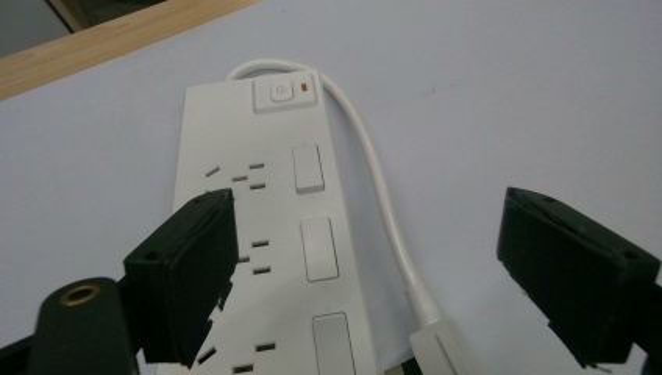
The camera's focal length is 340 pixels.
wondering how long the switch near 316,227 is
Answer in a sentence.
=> Tip to tip, the switch near 316,227 measures about 2.8 cm.
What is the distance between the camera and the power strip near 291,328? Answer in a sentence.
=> Judging by eye, the power strip near 291,328 is 13.7 cm from the camera.
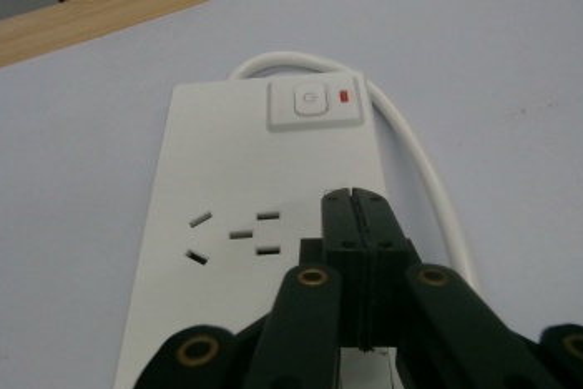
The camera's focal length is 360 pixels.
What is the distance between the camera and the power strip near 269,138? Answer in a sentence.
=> Judging by eye, the power strip near 269,138 is 14.1 cm from the camera.
